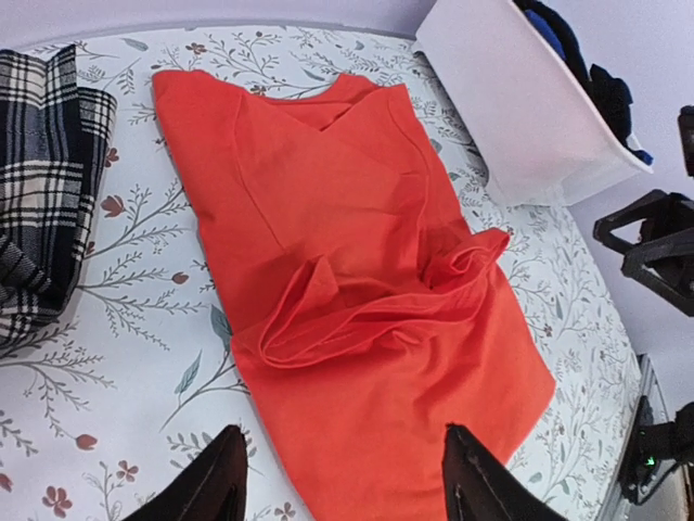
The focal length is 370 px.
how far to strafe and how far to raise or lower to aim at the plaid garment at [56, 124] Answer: Left: 163 mm, up: 87 mm
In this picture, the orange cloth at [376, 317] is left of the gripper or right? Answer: Right
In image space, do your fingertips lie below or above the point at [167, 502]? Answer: Above
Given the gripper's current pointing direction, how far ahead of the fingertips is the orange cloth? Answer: 127 mm
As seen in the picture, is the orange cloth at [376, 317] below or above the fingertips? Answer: Above
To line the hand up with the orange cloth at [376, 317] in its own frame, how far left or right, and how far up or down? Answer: Right: 20 mm, down: 46 mm
